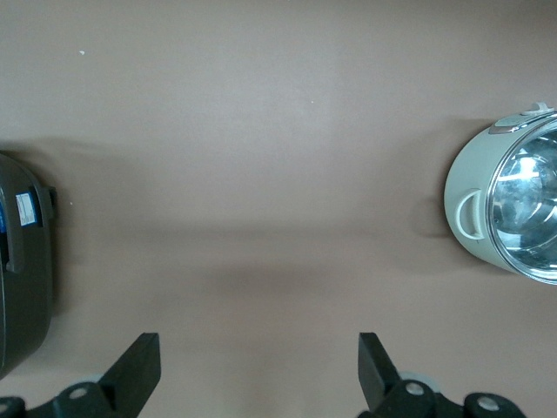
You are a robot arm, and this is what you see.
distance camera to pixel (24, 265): 18.6 in
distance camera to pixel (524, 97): 22.4 in
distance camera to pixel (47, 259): 20.7 in
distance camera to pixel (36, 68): 20.9 in
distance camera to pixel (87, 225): 22.7 in
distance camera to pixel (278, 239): 23.3 in
